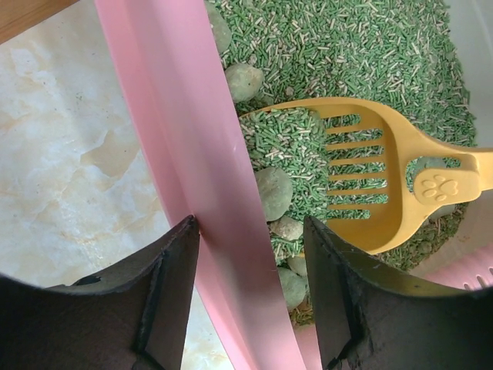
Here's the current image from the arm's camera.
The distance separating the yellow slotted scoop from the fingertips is 9 cm.
